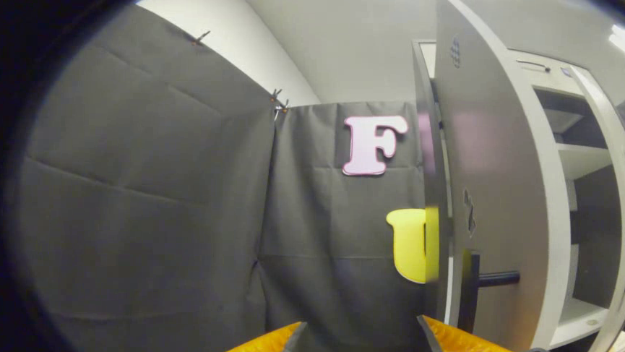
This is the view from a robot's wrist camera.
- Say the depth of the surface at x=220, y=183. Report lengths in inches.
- Looks like 33.2 in.
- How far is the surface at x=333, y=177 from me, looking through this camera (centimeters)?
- I'd say 102.0 cm.
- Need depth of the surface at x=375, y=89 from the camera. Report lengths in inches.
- Roughly 105.0 in.
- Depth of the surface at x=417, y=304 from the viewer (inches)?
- The surface at x=417, y=304 sits about 27.3 in away.
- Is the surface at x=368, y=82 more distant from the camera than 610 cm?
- nope
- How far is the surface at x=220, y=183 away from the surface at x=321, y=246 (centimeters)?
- That's roughly 49.6 cm.
